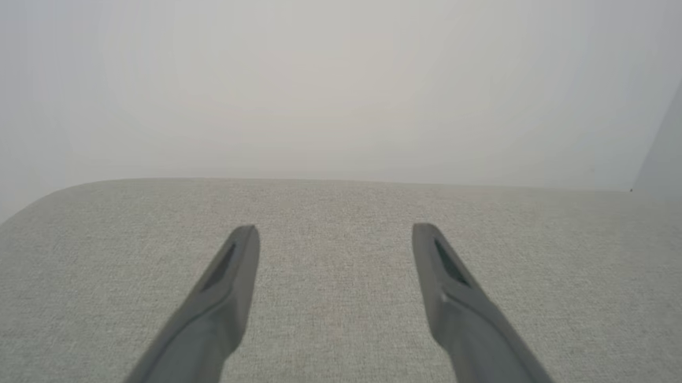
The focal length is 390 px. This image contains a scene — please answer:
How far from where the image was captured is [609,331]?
0.281 metres

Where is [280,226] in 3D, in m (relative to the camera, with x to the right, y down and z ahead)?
(-0.060, 0.034, 0.385)

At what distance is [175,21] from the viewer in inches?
22.02

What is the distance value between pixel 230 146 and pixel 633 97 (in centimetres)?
72.8

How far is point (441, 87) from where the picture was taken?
0.640 metres

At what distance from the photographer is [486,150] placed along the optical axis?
2.311 feet

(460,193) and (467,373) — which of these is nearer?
(467,373)

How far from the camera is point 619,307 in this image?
0.989 feet

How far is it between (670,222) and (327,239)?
399 mm

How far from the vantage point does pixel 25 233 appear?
383 millimetres

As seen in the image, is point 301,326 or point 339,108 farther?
point 339,108

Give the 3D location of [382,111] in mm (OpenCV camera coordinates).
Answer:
(72, -139, 653)

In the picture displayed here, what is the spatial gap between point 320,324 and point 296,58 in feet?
1.473

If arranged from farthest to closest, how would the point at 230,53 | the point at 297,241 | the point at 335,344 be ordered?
1. the point at 230,53
2. the point at 297,241
3. the point at 335,344

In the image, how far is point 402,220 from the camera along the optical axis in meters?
0.397

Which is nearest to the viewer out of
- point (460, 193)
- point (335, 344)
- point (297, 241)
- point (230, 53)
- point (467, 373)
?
point (467, 373)

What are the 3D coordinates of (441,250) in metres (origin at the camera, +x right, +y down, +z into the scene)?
(0.025, 0.014, 0.094)

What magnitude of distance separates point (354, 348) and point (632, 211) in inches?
15.61

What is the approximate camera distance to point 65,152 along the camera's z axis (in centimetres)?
65.2

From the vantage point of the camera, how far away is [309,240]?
1.190ft

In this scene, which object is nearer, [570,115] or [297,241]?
[297,241]

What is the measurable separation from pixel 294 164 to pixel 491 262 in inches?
16.78

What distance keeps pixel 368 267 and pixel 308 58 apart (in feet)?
1.300
